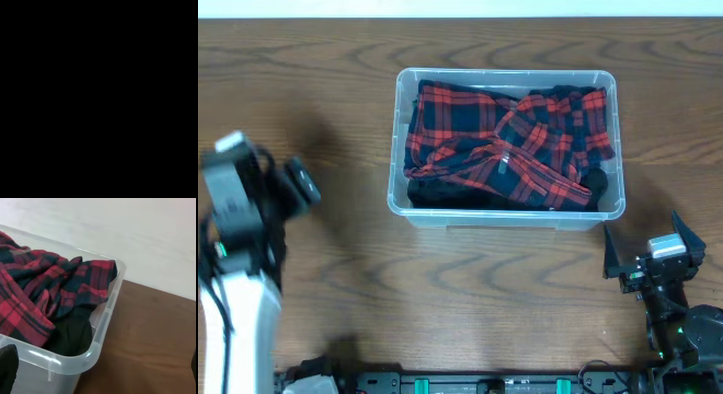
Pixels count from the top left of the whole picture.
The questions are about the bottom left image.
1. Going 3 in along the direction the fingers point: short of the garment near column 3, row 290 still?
Yep.
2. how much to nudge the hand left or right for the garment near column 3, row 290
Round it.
Left: 12 cm.
